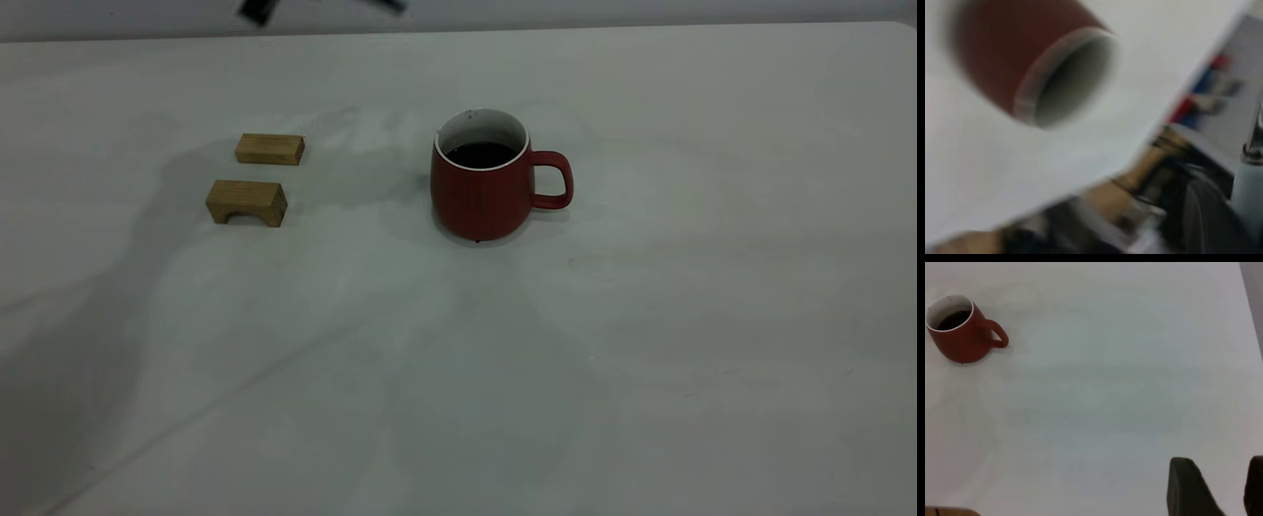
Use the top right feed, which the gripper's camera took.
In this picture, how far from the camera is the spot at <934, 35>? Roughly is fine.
Approximately 23 cm.
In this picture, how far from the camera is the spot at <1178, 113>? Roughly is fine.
Approximately 183 cm.
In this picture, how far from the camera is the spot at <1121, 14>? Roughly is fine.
Approximately 39 cm.
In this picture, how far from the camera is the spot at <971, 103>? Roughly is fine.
Approximately 30 cm.
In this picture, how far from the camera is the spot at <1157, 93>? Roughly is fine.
Approximately 65 cm.
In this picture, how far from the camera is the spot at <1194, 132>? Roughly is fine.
Approximately 180 cm.
